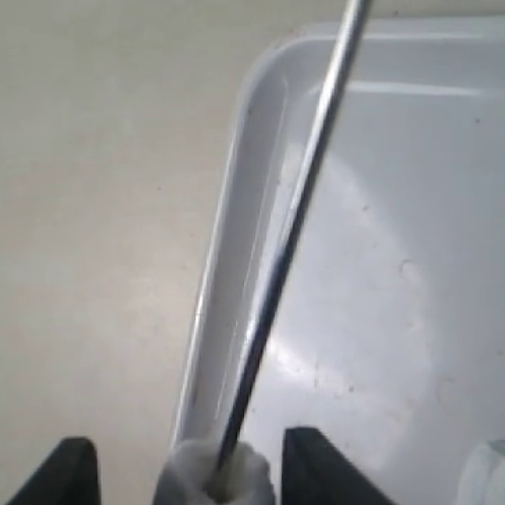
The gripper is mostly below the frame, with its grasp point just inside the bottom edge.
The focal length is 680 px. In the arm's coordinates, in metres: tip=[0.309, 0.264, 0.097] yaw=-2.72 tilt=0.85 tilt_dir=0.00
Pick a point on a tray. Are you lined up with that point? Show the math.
Tray: at (454, 315)
Where the gripper would land, going straight down: (458, 410)
Offset right in the image: about -0.003 m
Offset up in the image: about 0.028 m
Image right, in the arm's axes = (cos(yaw), sin(yaw)) = (cos(-2.72), sin(-2.72)) = (-0.912, -0.409)
Image up, in the arm's axes = (-sin(yaw), cos(yaw)) = (0.409, -0.912)
Move = offset right * image right + offset up * image up = -0.003 * (-0.912, -0.409) + 0.028 * (0.409, -0.912) = (0.014, -0.024) m
Goal = tip + move = (0.309, 0.264) + (0.014, -0.024) = (0.323, 0.240) m
Distance to move = sqrt(0.014^2 + (-0.024)^2) = 0.028 m
Lined up (within 0.02 m)? 0.028 >= 0.02, so no
